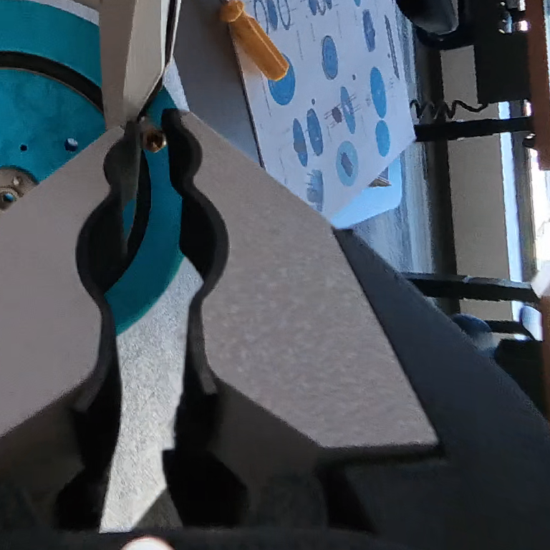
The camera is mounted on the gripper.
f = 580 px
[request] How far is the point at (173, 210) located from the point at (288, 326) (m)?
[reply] roughly 0.108m
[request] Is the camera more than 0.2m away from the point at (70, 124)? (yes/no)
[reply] no
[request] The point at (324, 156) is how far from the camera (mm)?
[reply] roughly 493mm
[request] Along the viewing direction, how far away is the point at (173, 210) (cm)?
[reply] roughly 18.2cm
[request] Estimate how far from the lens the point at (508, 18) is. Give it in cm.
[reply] roughly 133.6cm
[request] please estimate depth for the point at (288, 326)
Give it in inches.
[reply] roughly 3.3in
